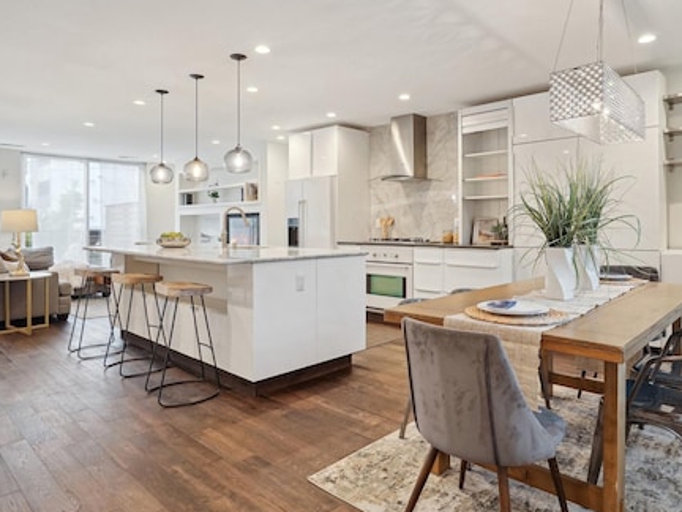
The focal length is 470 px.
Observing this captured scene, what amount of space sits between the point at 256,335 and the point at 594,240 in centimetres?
210

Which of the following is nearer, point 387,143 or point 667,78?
point 667,78

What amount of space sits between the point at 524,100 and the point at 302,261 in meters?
2.80

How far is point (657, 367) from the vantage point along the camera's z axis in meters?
1.97

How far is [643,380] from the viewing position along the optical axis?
5.78ft

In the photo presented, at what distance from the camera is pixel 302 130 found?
21.0 feet

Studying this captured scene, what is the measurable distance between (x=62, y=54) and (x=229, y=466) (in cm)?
334

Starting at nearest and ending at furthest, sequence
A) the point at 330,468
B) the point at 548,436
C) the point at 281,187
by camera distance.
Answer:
the point at 548,436, the point at 330,468, the point at 281,187

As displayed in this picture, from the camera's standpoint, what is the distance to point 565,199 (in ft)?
7.13

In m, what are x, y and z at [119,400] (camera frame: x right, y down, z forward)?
(-1.45, 0.94, 3.25)

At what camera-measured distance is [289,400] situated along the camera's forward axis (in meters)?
3.18

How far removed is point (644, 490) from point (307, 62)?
3552mm

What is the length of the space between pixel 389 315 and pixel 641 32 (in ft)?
9.15

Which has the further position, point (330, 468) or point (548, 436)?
point (330, 468)

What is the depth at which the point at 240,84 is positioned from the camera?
14.6ft

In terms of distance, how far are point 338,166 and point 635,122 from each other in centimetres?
382

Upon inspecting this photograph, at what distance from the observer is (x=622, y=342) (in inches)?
55.7

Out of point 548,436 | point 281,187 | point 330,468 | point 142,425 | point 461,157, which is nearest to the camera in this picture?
point 548,436

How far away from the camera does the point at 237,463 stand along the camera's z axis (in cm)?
237

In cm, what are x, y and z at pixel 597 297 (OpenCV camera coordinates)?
(124, 20, 220)

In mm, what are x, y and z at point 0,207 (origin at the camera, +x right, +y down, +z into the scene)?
(-5741, -842, 8310)

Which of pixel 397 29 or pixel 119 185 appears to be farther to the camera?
pixel 119 185

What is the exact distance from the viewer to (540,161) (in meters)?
4.29
